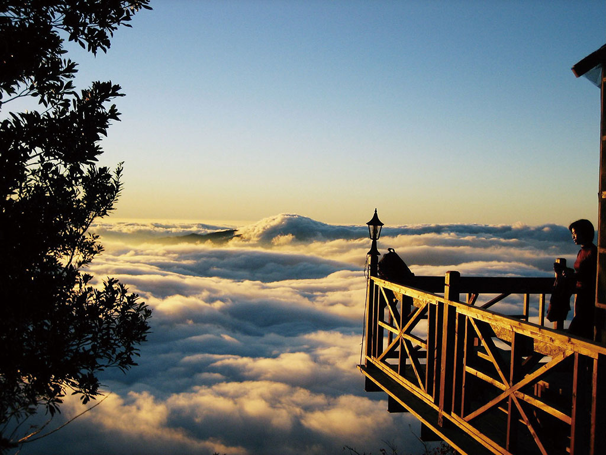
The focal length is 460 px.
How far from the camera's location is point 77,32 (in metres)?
5.91

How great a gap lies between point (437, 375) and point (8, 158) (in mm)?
6057

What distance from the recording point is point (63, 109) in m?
5.77

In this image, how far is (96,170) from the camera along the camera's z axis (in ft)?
21.9

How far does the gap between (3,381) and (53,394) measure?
565mm

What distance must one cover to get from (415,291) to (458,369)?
143cm

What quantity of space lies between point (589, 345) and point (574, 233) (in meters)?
3.04

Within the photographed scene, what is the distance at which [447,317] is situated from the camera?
608 centimetres

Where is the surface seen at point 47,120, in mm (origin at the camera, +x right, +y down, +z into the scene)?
(-3098, -1293, 5566)

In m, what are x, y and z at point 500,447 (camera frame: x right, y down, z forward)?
(2.17, 2.41, 5.05)

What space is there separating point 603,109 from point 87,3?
6488 mm

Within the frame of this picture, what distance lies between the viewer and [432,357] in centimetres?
661

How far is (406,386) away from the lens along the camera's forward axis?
302 inches

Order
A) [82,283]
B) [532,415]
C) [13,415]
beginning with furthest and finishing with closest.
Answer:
[82,283]
[13,415]
[532,415]

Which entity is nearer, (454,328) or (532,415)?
(532,415)

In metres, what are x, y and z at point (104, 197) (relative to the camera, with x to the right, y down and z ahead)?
(-2.94, -0.44, 6.81)

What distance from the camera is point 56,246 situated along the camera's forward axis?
595 centimetres

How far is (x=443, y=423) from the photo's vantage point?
6.27 metres

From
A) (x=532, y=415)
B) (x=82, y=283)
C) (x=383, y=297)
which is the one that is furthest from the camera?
(x=383, y=297)

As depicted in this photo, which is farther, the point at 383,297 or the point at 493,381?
the point at 383,297

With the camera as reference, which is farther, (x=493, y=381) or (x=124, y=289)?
(x=124, y=289)

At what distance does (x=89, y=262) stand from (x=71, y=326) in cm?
154

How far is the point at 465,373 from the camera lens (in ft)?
19.4
